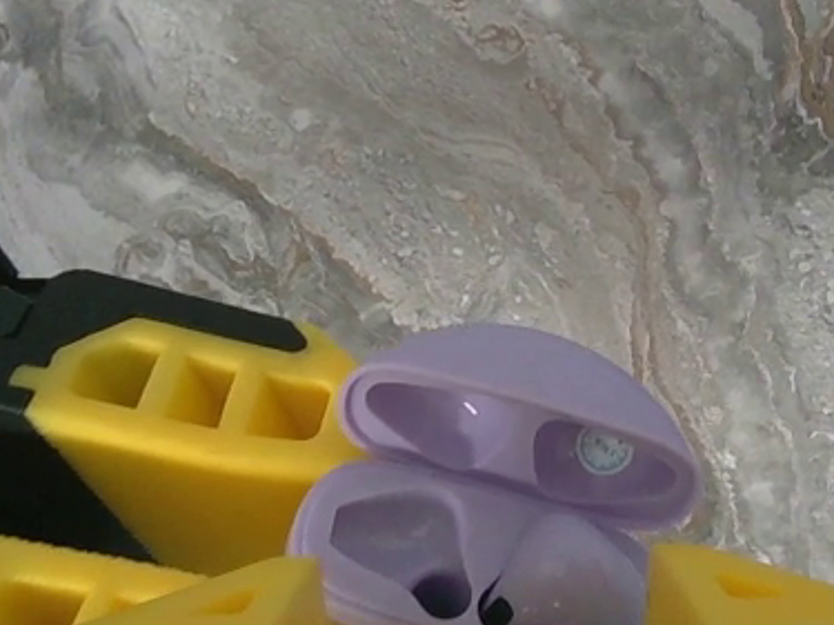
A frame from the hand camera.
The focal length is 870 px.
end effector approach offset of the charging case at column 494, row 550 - 1.2 centimeters.
